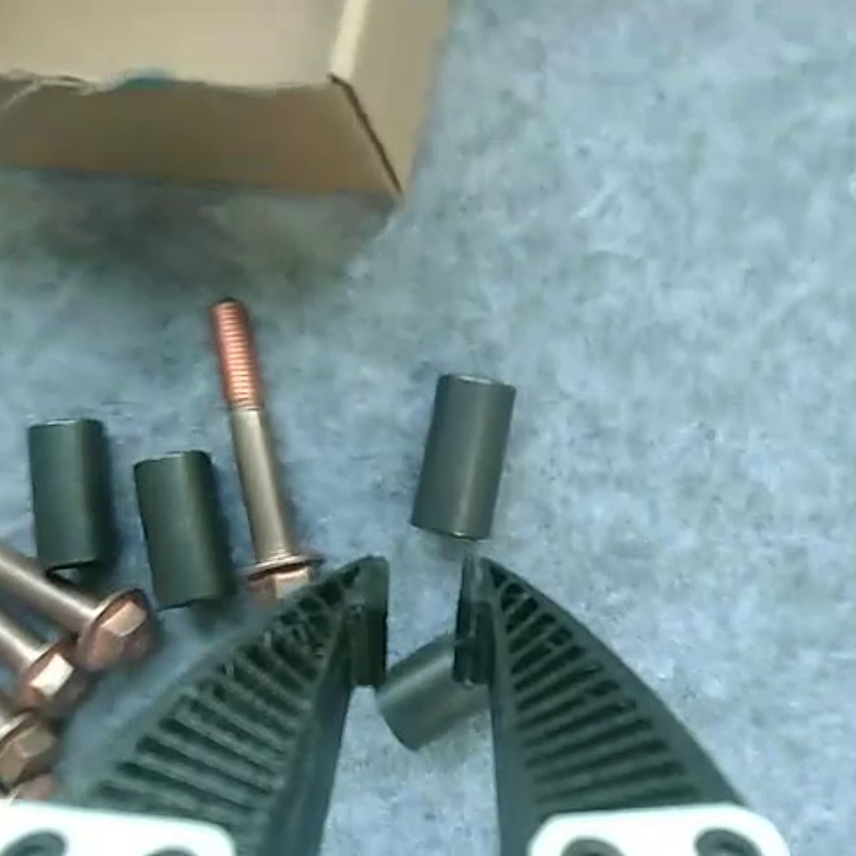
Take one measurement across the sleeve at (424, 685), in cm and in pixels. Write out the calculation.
Real size ≈ 1.6 cm
Opposite edges: (407, 657), (450, 727)
Size in the image = √((450 - 407)² + (727 - 657)²) = 82 px
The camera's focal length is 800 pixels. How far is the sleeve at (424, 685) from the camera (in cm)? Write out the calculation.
Distance from the camera = focal length · real size / size in the image = 800 · 1.6 / 82 = 15.6 cm
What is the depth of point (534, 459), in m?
0.182
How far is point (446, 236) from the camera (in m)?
0.192
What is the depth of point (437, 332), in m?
0.189
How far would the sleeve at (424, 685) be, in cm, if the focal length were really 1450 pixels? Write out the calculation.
Distance from the camera = focal length · real size / size in the image = 1450 · 1.6 / 82 = 28.3 cm
